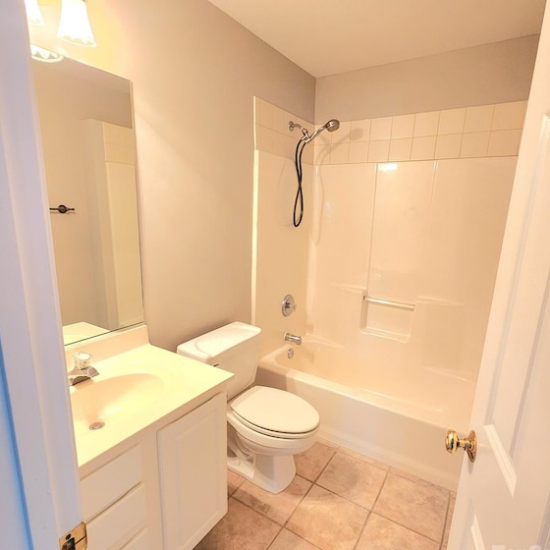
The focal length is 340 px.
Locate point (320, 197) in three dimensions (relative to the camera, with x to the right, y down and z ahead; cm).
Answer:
(35, -59, 263)

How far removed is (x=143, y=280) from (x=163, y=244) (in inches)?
7.7

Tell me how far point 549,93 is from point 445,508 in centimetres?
187

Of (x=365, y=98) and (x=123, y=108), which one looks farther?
(x=365, y=98)

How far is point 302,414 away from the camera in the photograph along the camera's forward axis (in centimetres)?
167

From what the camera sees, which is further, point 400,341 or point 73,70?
point 400,341

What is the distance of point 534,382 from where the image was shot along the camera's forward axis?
0.52m

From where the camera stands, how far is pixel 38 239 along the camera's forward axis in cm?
40

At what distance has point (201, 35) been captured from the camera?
5.44 ft

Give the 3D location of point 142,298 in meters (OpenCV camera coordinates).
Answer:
(-0.60, 0.11, 1.55)

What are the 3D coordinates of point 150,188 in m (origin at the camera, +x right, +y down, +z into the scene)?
(-0.55, -0.38, 1.52)

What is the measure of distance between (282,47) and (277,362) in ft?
6.57

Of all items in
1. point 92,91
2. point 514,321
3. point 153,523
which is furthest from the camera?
point 92,91

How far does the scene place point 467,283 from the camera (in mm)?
2151

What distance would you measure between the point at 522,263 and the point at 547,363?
0.68 feet

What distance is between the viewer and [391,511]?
1621 millimetres

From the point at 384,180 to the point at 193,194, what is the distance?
4.45ft

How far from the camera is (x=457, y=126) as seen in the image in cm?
209

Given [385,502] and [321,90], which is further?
[321,90]

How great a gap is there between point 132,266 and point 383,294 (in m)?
1.74

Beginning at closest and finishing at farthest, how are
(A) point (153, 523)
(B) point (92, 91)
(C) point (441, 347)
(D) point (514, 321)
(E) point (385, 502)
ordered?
(D) point (514, 321)
(A) point (153, 523)
(B) point (92, 91)
(E) point (385, 502)
(C) point (441, 347)

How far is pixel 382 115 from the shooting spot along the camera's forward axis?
230 centimetres

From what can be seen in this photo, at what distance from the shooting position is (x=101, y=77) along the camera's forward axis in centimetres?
131
